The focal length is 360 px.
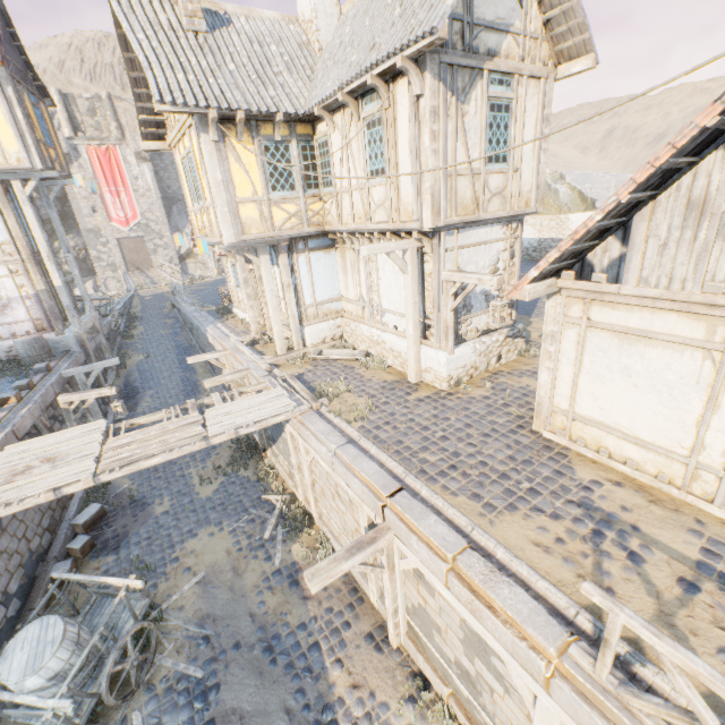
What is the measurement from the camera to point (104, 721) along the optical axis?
20.8 ft

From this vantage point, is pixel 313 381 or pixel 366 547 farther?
pixel 313 381

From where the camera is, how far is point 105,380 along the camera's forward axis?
1747 cm

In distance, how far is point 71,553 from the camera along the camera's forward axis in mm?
9586

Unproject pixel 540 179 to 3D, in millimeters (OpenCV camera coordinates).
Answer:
(4587, -4704, 9320)

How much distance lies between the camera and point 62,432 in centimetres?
870

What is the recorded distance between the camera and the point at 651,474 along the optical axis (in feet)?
19.1

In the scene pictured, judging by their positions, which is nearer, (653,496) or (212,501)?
(653,496)

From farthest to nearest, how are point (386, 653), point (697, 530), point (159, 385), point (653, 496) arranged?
point (159, 385) > point (386, 653) > point (653, 496) > point (697, 530)

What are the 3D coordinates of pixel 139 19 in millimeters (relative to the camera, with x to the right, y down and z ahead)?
(-5354, -8242, 8719)

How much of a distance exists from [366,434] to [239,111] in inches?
324

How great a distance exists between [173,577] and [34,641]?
3.10 metres

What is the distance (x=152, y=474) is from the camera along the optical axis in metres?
12.7

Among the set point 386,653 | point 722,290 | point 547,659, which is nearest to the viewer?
point 547,659

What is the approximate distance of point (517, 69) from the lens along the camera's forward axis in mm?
7812

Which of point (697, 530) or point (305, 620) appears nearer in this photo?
point (697, 530)

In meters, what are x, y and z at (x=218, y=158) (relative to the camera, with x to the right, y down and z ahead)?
(-3.67, -5.19, 9.20)

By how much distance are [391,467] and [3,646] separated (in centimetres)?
856

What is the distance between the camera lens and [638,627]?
9.75 feet

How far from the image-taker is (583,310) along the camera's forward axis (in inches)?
233

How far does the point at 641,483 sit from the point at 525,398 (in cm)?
306

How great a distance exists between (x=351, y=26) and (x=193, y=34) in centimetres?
405

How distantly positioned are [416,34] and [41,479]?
10714 mm
